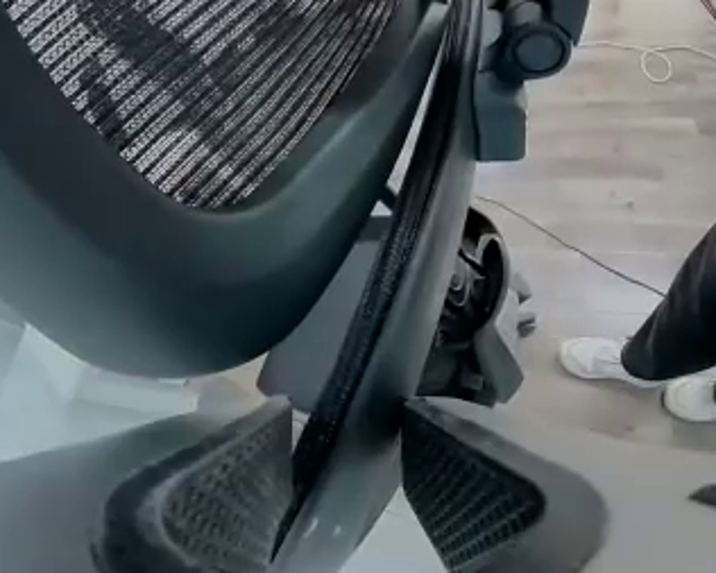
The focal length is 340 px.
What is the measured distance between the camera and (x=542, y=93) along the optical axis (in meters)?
1.24

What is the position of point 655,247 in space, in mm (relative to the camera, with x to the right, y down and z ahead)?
(945, -89, 890)

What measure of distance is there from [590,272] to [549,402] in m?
0.41

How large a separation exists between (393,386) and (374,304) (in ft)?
0.09

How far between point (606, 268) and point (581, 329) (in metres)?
0.21

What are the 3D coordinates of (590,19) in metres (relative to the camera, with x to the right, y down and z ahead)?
(1.224, -1.319, 1.234)

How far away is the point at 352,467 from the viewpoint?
0.10 metres

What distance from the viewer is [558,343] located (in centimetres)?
95.8

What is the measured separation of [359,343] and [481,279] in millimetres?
332

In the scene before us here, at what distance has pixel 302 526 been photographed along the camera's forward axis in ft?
0.31

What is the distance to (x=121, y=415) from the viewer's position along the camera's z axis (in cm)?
78.1

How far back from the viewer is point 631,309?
88.5cm

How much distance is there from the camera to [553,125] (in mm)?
1170

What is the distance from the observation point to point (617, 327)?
2.921 feet

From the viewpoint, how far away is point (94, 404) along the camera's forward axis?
73.9cm

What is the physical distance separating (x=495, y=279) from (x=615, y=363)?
74.6cm

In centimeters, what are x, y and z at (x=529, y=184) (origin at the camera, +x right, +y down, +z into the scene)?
(63.6, -36.1, 115.0)
